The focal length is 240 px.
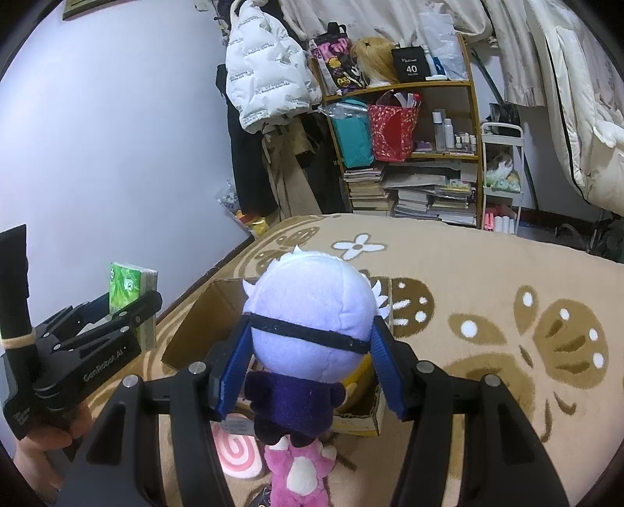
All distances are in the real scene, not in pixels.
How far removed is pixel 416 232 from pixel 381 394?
397mm

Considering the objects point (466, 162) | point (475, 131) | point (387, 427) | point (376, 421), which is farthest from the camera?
point (466, 162)

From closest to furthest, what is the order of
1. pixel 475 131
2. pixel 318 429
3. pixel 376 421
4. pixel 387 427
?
pixel 318 429
pixel 376 421
pixel 387 427
pixel 475 131

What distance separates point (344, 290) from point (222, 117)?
142.5cm

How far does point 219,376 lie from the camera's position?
0.227ft

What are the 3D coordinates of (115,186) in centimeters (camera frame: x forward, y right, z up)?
(80.5, -91.6, 33.6)

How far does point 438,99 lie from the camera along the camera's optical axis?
0.85m

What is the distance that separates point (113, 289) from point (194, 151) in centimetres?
118.2

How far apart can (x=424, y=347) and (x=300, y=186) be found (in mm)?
1069

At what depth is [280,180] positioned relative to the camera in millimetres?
1192

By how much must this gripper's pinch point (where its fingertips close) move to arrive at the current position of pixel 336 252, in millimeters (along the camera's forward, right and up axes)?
(365, 50, 50)

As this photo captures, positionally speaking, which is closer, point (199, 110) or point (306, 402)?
point (306, 402)

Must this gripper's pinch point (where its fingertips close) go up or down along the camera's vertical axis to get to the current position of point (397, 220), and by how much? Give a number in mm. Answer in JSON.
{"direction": "up", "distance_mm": 125}

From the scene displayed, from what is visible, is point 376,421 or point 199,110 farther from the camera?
point 199,110

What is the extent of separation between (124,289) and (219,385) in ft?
0.53

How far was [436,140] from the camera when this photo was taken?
89.4cm

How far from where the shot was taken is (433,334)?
281mm

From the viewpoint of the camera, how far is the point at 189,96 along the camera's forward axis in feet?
3.17

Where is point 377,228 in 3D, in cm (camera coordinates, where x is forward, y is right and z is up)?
(53.0, 14.9, 6.9)

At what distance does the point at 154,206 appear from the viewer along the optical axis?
991 mm

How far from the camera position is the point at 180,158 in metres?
1.03

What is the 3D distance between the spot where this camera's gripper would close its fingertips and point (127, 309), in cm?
14.0

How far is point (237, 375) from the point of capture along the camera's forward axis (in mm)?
81

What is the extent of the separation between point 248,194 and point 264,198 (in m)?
0.09

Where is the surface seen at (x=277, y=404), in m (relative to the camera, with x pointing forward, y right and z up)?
(0.097, -0.016, -0.068)

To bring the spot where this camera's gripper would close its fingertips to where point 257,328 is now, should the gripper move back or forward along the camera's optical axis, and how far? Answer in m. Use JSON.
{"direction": "back", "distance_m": 0.024}

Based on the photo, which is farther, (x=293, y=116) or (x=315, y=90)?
(x=293, y=116)
